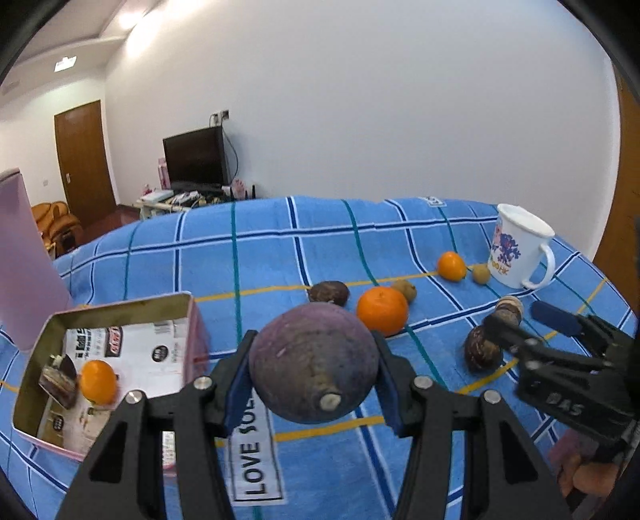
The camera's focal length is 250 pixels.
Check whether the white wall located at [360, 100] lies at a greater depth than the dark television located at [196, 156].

no

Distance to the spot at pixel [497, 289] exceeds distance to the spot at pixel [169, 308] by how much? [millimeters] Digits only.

65

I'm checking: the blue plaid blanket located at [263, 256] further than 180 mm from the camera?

yes

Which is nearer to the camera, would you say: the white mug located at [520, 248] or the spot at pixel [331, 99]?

white mug located at [520, 248]

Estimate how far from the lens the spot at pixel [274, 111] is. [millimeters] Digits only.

1231

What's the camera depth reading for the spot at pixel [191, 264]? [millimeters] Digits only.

275

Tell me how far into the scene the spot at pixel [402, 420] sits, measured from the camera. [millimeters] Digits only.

64

